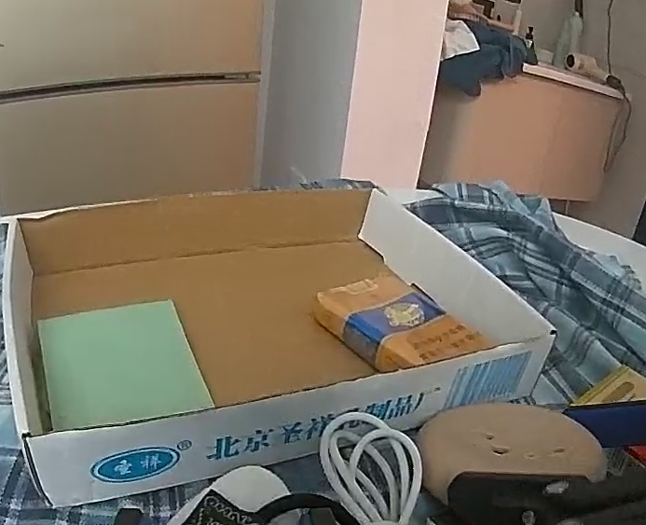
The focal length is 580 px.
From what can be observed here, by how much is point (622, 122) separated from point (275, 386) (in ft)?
6.167

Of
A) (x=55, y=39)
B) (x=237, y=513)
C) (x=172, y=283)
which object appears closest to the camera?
(x=237, y=513)

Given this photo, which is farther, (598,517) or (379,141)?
(379,141)

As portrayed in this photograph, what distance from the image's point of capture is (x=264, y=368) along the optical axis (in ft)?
0.896

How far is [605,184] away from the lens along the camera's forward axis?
6.572 ft

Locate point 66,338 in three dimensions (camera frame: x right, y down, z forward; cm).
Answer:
(-12.0, 3.3, 25.0)

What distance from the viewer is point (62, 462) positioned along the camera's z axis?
0.553 ft

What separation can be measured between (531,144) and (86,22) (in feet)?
4.061

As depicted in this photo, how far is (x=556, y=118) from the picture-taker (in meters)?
1.594

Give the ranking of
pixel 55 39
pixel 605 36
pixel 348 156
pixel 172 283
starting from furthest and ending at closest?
1. pixel 605 36
2. pixel 348 156
3. pixel 55 39
4. pixel 172 283

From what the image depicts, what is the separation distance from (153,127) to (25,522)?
96.6 cm

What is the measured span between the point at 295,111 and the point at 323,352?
1.345 meters

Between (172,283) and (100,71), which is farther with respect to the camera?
(100,71)

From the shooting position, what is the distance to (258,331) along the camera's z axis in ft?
0.982

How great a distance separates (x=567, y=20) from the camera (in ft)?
6.329

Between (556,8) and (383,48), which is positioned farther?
(556,8)

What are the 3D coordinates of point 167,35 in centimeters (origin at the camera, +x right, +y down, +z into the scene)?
(-26.6, -42.9, 97.8)

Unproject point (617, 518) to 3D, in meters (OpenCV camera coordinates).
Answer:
(0.075, 0.057, 0.118)

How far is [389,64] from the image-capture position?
1303mm

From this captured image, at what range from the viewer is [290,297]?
0.334m

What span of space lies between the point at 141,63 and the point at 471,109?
846 mm

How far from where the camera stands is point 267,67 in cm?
165.8

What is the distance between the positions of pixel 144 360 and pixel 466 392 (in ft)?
0.483
